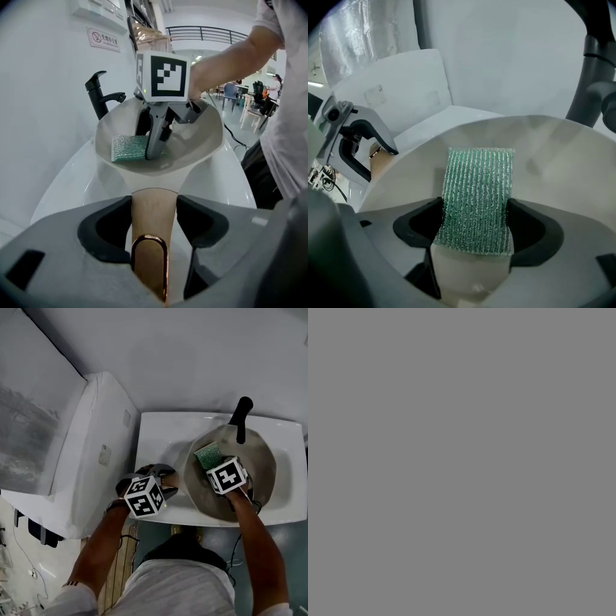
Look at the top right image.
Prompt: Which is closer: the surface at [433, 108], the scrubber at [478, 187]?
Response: the scrubber at [478, 187]

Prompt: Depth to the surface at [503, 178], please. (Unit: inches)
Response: 3.3 inches

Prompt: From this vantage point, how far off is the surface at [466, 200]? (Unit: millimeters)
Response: 82 millimeters

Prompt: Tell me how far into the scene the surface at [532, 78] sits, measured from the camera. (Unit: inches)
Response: 5.2 inches

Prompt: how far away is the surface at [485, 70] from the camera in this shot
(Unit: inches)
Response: 7.8 inches

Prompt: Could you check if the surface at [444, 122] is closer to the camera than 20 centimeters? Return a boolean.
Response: false

